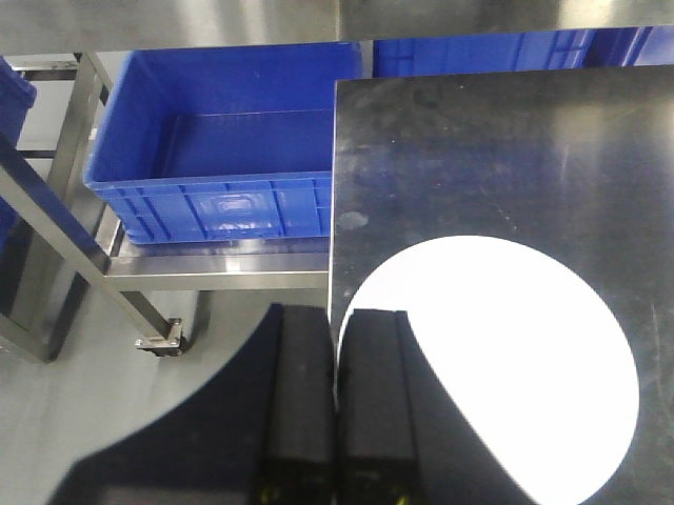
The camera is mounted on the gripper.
Question: What's the depth of the blue crate near (221, 179) in this frame (cm)? Format: JSON
Answer: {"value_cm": 77}

Question: How far is the spot at (457, 287) from where the picture was taken (cm)? Format: JSON
Answer: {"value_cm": 37}

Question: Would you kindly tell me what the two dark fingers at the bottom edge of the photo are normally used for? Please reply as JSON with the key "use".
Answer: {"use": "gripping and holding objects"}

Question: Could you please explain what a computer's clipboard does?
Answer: It temporarily holds copied or cut data so that it can be pasted elsewhere.

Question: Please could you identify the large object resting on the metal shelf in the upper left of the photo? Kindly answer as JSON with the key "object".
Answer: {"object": "blue plastic crate"}

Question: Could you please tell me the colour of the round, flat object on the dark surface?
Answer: White

Question: Which of the spot at (521, 405) and the spot at (310, 122) is the camera farther from? Format: JSON
Answer: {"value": "spot at (310, 122)"}

Question: Tell me how far into the scene the spot at (264, 390) sits, measured from the camera. I need it in cm. Format: JSON
Answer: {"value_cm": 8}

